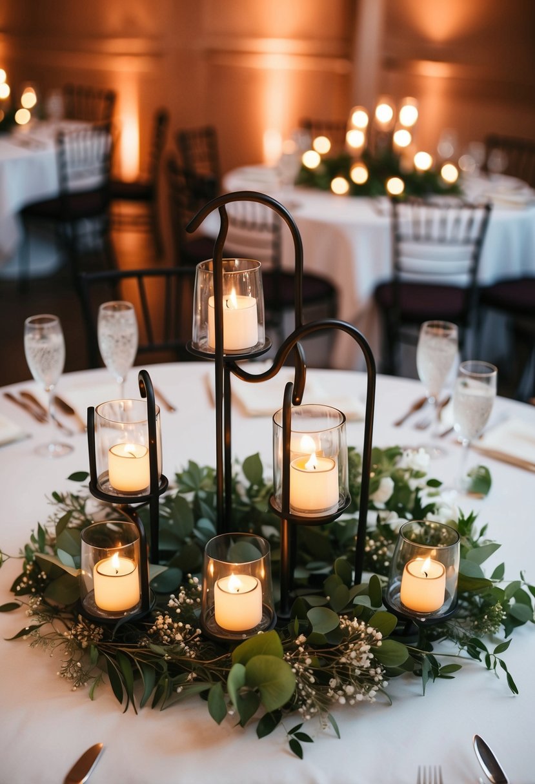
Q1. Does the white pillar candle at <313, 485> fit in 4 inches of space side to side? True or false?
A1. true

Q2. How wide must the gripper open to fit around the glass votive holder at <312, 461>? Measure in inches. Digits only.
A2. 2.7

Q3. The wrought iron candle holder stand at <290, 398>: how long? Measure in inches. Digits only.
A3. 15.8

